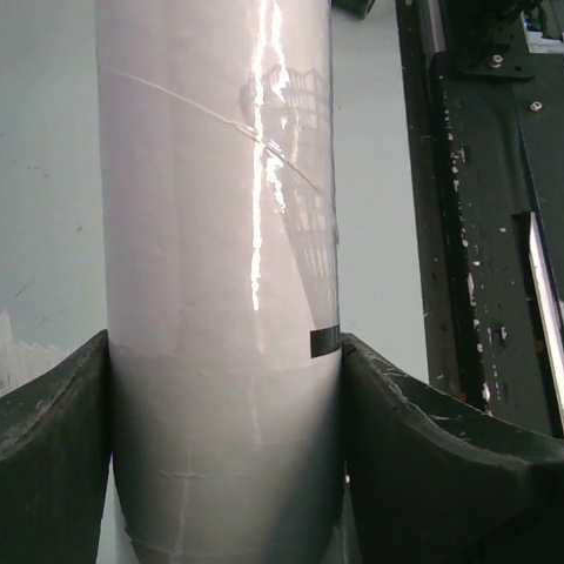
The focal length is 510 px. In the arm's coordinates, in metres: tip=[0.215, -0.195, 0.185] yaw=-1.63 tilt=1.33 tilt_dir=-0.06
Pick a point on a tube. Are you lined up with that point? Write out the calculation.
Tube: at (216, 176)
Going straight down, the gripper lands at: (229, 344)
Gap right in the image ~ -0.002 m
Gap up in the image ~ 0.017 m
Image right, in the arm's axes = (cos(yaw), sin(yaw)) = (cos(-1.63), sin(-1.63)) = (-0.059, -0.998)
Image up, in the arm's axes = (-sin(yaw), cos(yaw)) = (0.998, -0.059)
Move = gap right * image right + gap up * image up = -0.002 * (-0.059, -0.998) + 0.017 * (0.998, -0.059) = (0.017, 0.001) m
New position = tip + move = (0.215, -0.195) + (0.017, 0.001) = (0.232, -0.194) m
Length of the move = sqrt(0.017**2 + 0.001**2) = 0.017 m
Lined up (within 0.02 m)? 0.017 < 0.02, so yes
